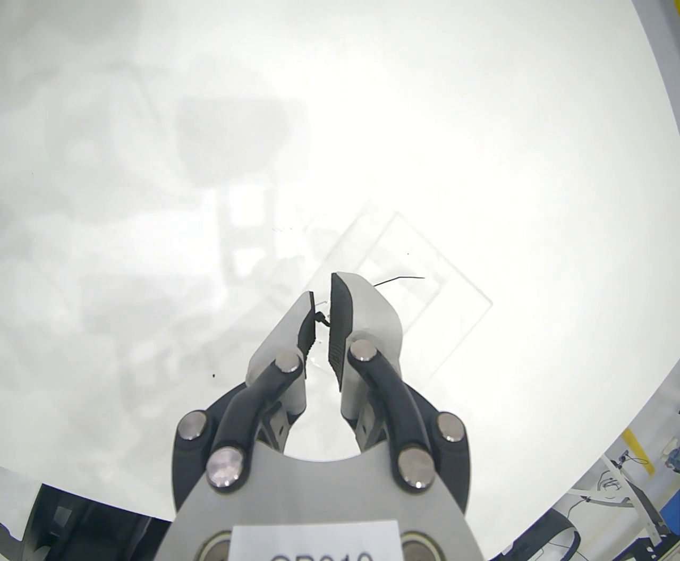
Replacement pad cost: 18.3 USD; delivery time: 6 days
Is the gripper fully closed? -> No, there is a gap between its two fingers.
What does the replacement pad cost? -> 18.3 USD
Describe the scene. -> A two-fingered gripper with grey and black parts reaches over a large, bright white surface with faint shadows and reflections. A thin dark wire-like strand and a small dark piece are near its fingertips. Some equipment and cables are visible beyond the surface at the lower right.
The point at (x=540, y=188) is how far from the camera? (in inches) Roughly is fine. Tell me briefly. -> It's about 8 in away.
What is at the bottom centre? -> A two-fingered robot gripper
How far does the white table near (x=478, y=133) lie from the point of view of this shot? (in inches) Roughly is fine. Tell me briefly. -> It's roughly 7 in from the lens.
